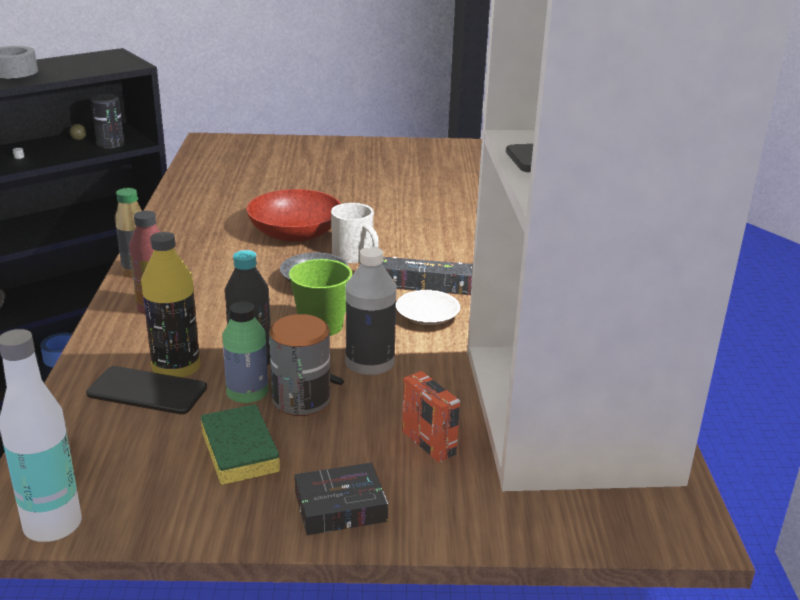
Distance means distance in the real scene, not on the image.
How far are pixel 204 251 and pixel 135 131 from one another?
3.308ft

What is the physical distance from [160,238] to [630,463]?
630 millimetres

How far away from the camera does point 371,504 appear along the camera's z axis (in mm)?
1001

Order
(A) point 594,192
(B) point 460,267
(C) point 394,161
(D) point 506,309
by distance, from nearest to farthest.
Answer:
(A) point 594,192 → (D) point 506,309 → (B) point 460,267 → (C) point 394,161

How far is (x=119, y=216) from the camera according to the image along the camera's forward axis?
144.5 cm

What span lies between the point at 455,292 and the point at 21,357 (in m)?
0.736

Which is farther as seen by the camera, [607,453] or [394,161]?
[394,161]

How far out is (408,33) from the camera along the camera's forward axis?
412.0 centimetres

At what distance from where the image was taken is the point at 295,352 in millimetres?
1130

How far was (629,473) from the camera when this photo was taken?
1.067 meters

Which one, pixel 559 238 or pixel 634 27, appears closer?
pixel 634 27

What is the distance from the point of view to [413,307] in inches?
55.97

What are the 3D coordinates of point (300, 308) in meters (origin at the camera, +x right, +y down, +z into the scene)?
(-0.141, 0.012, 1.331)

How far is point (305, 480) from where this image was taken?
1032 mm

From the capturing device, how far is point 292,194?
67.08 inches

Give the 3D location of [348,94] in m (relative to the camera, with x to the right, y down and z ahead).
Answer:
(-0.223, -0.890, 4.061)

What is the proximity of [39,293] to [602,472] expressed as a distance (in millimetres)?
1862
